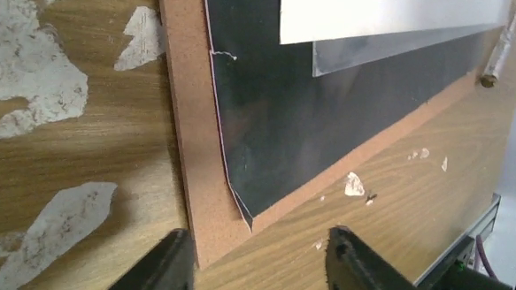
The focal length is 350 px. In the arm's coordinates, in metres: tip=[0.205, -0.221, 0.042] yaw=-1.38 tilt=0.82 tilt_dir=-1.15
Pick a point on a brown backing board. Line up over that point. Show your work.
Brown backing board: at (219, 227)
Spot straight below the gripper: (196, 213)
Error right in the picture ≈ 0.009 m
Error up in the picture ≈ -0.010 m
Picture right, in the arm's axes = (cos(yaw), sin(yaw)) = (cos(-1.38), sin(-1.38)) = (0.190, -0.982)
Picture up, in the arm's axes = (-sin(yaw), cos(yaw)) = (0.982, 0.190)
Move = error right × picture right + error up × picture up = 0.009 × (0.190, -0.982) + (-0.010) × (0.982, 0.190) = (-0.008, -0.011) m
Target = tip + move = (0.205, -0.221) + (-0.008, -0.011) = (0.197, -0.232) m
Distance to move = √((-0.008)² + (-0.011)²) = 0.014 m
Lined up before the move (within 0.02 m)? 0.014 < 0.02, so yes
